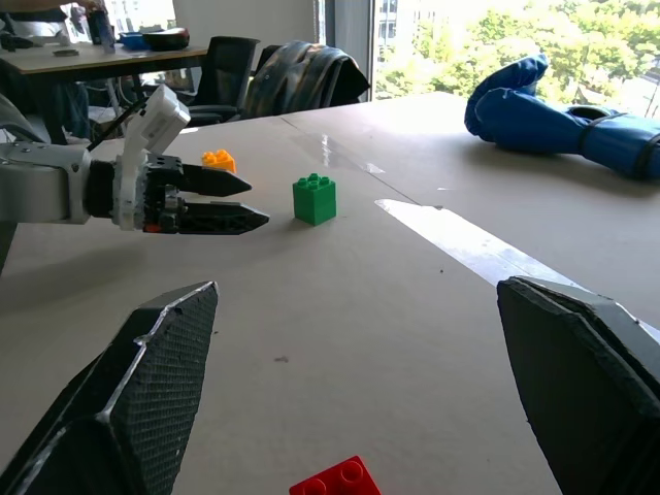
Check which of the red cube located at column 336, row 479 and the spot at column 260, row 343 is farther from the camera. the spot at column 260, row 343
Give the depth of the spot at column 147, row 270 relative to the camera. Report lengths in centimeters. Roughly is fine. 34 cm
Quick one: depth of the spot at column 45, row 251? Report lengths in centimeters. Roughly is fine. 37 cm
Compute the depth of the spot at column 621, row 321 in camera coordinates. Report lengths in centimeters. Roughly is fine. 7 cm
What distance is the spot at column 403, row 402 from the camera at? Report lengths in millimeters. 231 mm
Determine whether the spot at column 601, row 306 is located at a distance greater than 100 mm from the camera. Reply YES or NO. NO
